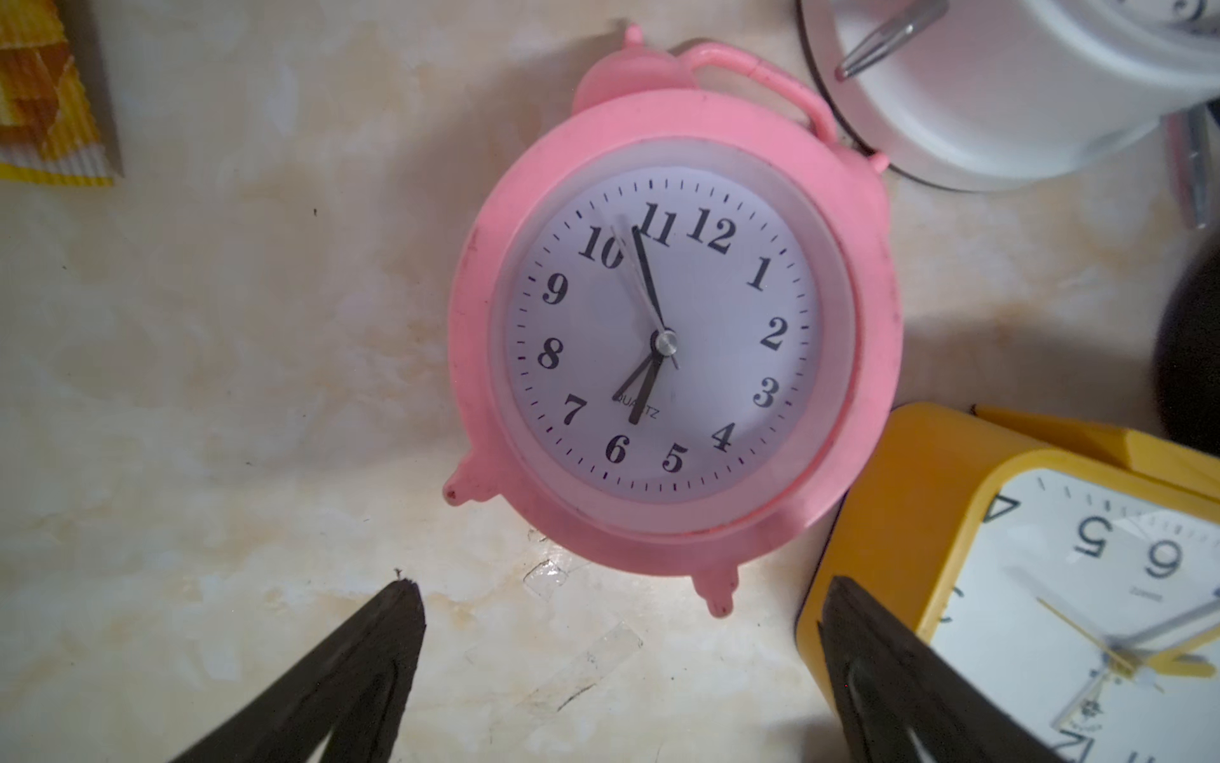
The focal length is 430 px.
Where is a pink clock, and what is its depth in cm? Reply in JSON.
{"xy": [675, 316], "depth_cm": 10.9}
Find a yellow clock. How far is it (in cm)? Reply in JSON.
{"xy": [1031, 533], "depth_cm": 11.2}
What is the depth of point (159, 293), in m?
0.13
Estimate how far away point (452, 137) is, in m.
0.12
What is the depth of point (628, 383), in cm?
11.1
